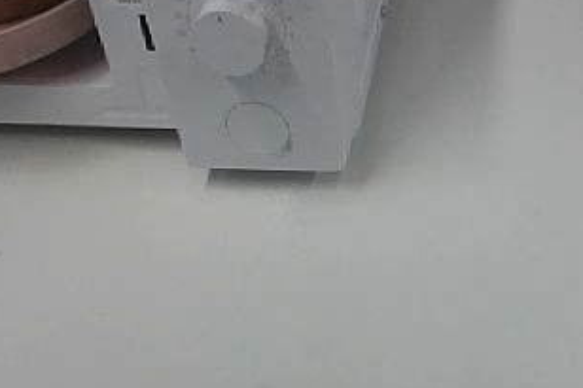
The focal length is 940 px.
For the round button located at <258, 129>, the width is 1.3 in.
